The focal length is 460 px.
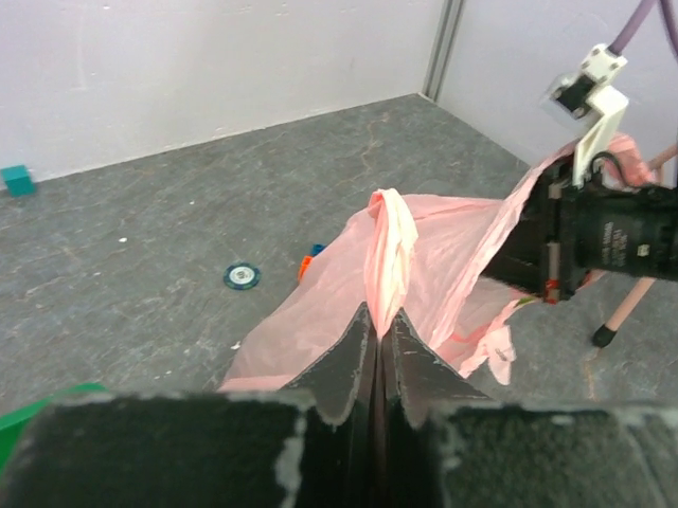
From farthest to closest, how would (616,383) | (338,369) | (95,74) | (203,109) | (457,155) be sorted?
(457,155), (203,109), (95,74), (616,383), (338,369)

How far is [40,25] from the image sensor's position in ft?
1.717

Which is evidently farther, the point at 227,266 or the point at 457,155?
the point at 457,155

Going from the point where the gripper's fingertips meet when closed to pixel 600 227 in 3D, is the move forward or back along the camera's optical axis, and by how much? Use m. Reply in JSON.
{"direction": "forward", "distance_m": 0.140}

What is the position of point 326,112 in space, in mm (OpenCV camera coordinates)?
(-20, -254, 831)

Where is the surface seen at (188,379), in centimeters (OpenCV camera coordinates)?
(-13.9, 11.7, 44.3)

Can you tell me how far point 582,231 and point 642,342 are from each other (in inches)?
13.23

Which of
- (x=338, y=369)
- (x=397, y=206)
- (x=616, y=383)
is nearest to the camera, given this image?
(x=338, y=369)

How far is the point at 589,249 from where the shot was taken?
29.5cm

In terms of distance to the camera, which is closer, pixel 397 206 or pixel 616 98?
pixel 397 206

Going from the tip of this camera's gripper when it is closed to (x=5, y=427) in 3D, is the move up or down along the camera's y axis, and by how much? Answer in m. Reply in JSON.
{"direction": "down", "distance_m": 0.101}

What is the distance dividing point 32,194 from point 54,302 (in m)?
0.185

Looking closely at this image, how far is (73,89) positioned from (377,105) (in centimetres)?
49.6

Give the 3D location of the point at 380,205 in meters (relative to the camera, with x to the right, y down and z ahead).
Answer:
(0.013, -0.014, 0.135)

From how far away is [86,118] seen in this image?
23.90 inches

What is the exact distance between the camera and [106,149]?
0.646 metres

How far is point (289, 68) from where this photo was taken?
734 mm

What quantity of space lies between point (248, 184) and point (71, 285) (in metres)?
0.251

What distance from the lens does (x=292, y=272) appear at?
55.0 cm

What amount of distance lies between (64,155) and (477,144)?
63.8 cm

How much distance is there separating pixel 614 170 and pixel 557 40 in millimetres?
522

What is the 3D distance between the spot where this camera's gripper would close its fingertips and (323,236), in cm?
45.4

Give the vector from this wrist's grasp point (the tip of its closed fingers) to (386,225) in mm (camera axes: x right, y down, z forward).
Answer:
(-1, -27, -19)

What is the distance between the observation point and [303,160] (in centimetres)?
71.7

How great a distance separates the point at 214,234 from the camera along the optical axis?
583 mm

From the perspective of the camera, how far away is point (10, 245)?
0.537m

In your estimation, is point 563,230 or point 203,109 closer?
point 563,230
